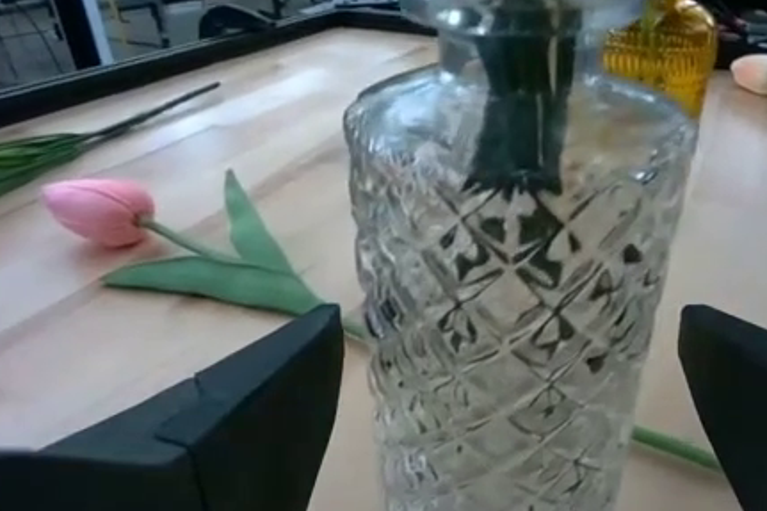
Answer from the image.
If the two objects switched spots, which would shift left in the camera's view, the leaf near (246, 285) or the yellow vase?
a. the leaf
b. the yellow vase
b

Which way, rightward or leftward in the camera's view, must the yellow vase be slid to knock into the leaf?
a. leftward
b. rightward
a

